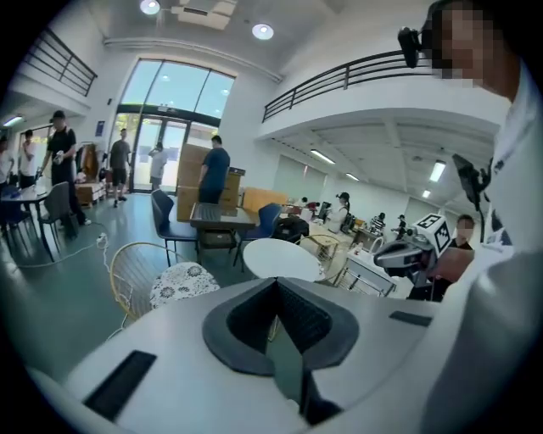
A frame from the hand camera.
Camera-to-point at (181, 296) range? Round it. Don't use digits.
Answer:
Fifty-three centimetres.
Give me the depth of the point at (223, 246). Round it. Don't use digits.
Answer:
One hundred forty-two centimetres.
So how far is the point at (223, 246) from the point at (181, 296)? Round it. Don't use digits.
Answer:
Ninety centimetres.
